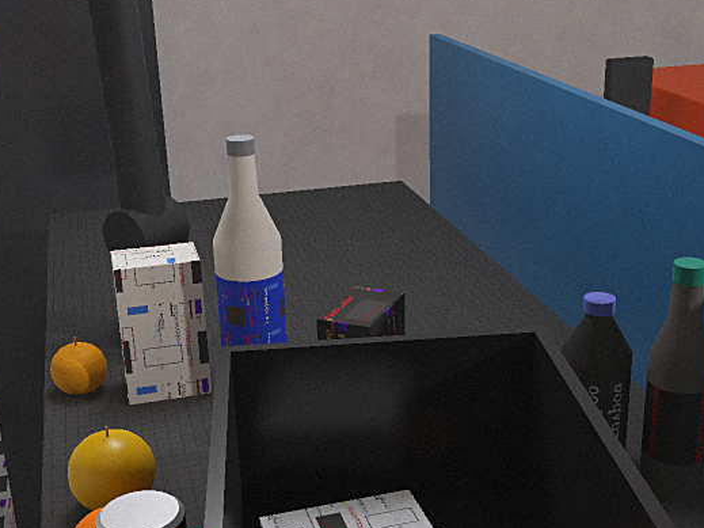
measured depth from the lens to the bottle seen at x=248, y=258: 114.7 centimeters
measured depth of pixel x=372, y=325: 119.8 centimeters
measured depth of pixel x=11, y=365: 218.9 centimeters
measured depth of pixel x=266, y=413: 96.0 centimeters
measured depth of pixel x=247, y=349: 93.9 centimeters
